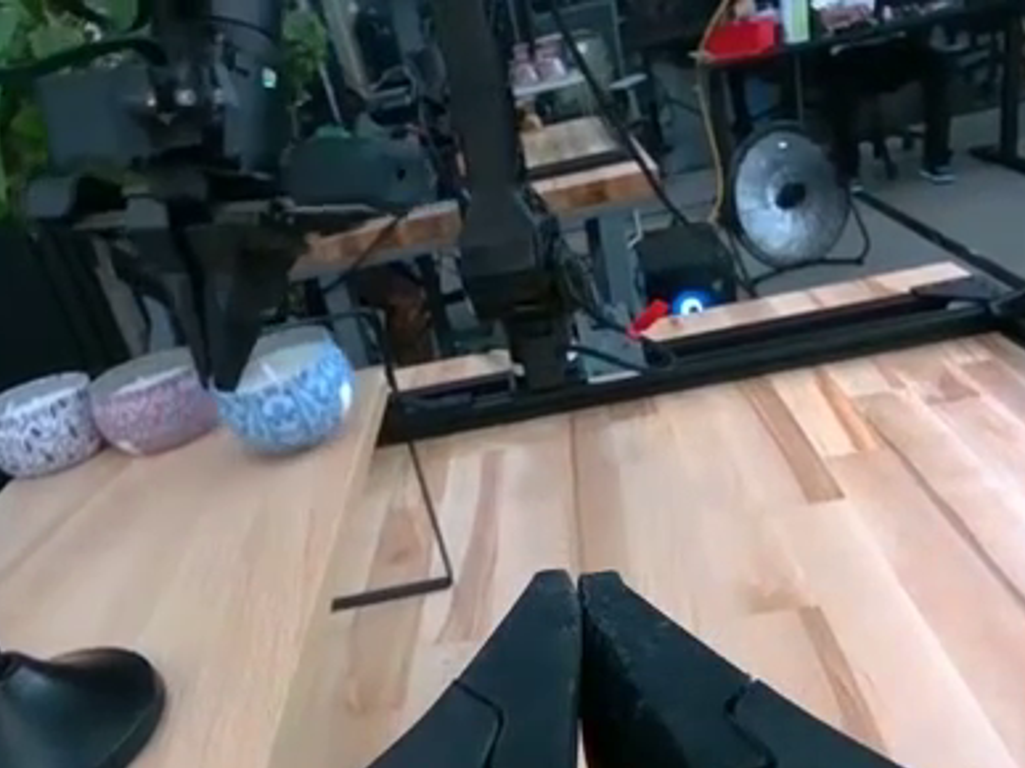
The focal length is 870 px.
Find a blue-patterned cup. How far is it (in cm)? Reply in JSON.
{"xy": [287, 406], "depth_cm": 39.9}
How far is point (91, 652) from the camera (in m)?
0.262
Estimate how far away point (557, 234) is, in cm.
68.5
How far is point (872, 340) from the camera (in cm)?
69.5
